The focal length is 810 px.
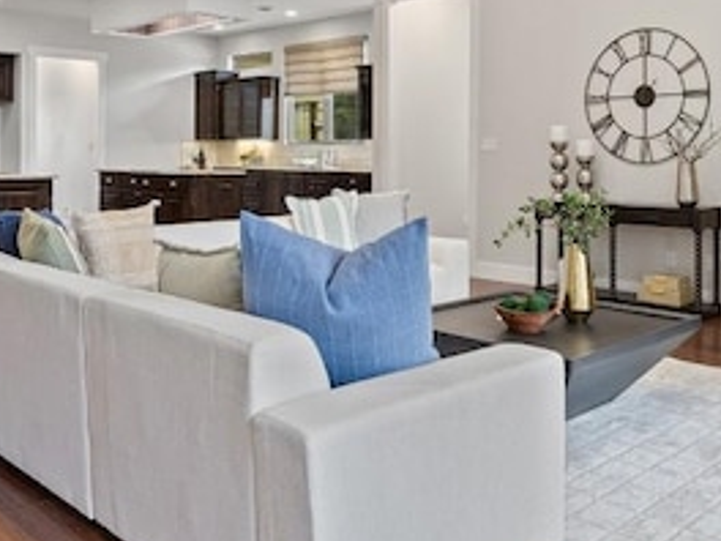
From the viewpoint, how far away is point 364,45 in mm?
8877

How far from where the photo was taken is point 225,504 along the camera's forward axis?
6.26 feet

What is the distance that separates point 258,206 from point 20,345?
6717 millimetres

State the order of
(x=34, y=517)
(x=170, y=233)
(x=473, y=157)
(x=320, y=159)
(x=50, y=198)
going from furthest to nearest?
1. (x=320, y=159)
2. (x=50, y=198)
3. (x=473, y=157)
4. (x=170, y=233)
5. (x=34, y=517)

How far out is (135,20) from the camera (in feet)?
27.3

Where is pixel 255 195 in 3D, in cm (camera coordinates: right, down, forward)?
(-117, -90, 942)

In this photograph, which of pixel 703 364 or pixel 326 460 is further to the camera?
pixel 703 364

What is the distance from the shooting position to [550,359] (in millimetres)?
2126

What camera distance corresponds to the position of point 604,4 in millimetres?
5498

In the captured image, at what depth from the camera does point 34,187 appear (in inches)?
306

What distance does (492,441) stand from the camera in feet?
6.53

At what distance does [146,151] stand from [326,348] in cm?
984

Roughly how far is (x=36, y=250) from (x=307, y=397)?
5.45 ft

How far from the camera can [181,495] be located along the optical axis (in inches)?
81.2

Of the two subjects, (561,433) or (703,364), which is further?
(703,364)

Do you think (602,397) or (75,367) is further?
(602,397)

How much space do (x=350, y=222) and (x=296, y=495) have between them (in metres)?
2.79

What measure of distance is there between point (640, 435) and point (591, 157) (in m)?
2.86

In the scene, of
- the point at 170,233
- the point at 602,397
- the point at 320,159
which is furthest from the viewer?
the point at 320,159

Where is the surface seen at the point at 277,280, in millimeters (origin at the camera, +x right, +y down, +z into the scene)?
(-197, 13, 2062)

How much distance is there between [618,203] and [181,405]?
4.25m

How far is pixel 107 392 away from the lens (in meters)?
2.33

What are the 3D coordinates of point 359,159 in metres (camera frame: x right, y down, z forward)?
(0.01, -1.27, 9.05)
